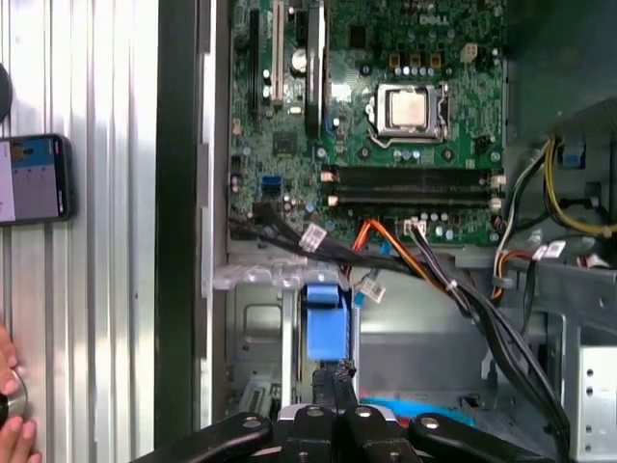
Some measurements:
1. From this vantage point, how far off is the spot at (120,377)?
~35.8 cm
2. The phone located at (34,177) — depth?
~34.1 cm
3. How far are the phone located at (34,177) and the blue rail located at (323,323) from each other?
~30.8 cm
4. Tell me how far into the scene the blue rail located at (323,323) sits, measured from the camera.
~20.0 cm
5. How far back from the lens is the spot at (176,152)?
~18.2 cm
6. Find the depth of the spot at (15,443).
~34.0 cm
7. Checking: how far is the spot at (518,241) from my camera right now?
~35.2 cm
